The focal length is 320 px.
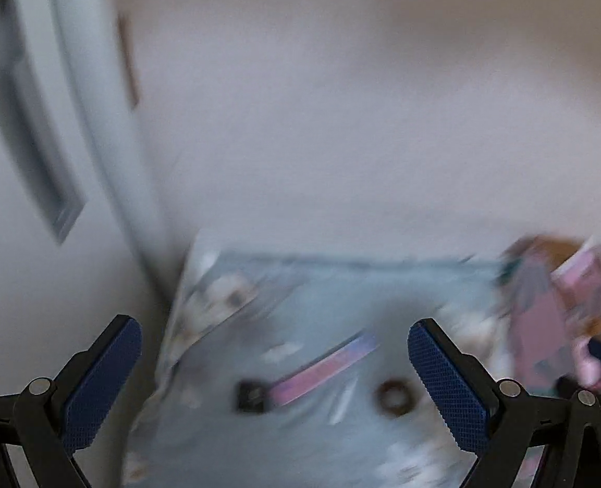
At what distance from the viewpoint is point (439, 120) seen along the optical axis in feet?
0.957

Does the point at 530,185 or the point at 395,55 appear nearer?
the point at 395,55

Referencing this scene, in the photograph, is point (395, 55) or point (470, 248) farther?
point (470, 248)

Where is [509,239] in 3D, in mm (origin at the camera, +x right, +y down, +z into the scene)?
(328, -7, 423)

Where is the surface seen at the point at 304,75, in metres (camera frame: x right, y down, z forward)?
(0.006, -0.152, 0.260)

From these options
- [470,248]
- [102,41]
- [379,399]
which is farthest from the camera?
[470,248]

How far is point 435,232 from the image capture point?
413 millimetres

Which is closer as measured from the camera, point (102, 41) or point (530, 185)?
point (102, 41)

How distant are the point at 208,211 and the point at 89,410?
0.327m

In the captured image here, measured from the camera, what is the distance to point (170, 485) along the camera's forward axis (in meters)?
0.231

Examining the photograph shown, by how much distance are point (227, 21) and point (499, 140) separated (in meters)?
0.310

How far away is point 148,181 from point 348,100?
237 millimetres

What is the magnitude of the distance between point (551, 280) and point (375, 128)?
0.284 meters

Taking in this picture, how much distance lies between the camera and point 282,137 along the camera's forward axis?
1.009 ft

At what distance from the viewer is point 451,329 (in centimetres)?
37.4

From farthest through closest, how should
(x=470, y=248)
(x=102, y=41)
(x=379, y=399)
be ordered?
(x=470, y=248) > (x=379, y=399) > (x=102, y=41)

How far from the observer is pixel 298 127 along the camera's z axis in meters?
0.300

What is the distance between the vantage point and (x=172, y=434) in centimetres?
26.9

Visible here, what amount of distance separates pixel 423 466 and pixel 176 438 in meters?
0.263

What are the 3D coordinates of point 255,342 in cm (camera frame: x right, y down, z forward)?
(-5.0, 11.2, 34.9)

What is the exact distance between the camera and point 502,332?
37.1cm

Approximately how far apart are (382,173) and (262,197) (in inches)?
5.47

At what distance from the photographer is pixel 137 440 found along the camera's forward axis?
25.6cm
